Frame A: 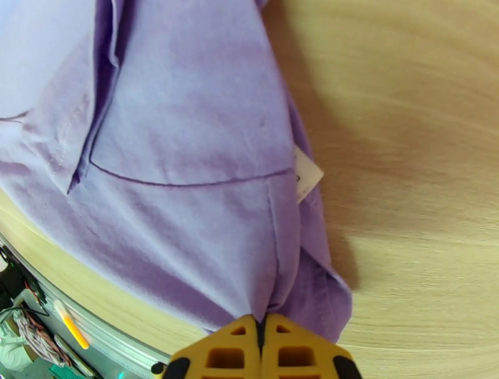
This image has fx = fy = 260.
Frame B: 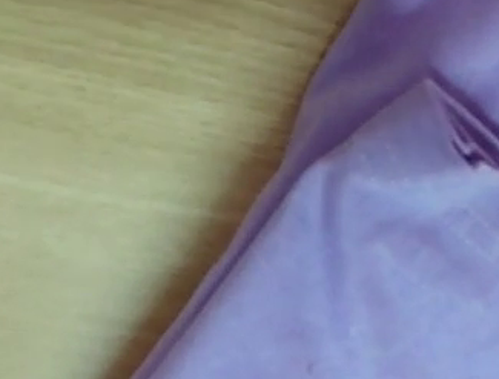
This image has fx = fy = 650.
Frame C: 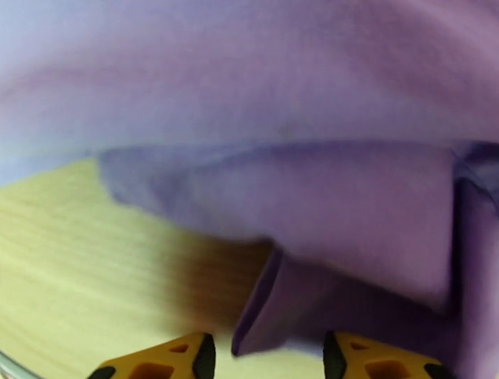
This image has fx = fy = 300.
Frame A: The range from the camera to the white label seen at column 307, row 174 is 10.2 centimetres.
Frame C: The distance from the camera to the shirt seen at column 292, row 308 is 7.9 centimetres.
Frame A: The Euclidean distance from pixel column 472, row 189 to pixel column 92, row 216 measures 22.3 centimetres.
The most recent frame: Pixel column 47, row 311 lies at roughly 10.1 centimetres from the camera.
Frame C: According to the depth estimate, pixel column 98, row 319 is 9.8 centimetres from the camera.
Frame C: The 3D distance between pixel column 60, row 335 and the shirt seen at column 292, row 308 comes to 11.3 centimetres.
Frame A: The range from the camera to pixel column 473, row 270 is 9.9 centimetres.
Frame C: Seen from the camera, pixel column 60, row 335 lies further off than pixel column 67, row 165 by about 2.8 centimetres.
